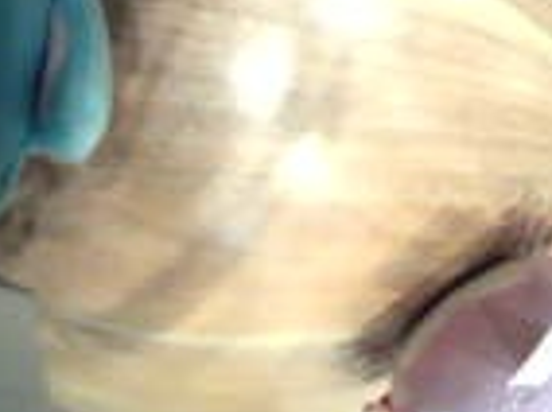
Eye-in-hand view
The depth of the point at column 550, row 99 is 8 centimetres.
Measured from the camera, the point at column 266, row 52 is 7 centimetres away.
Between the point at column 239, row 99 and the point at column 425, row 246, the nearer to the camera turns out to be the point at column 239, row 99.
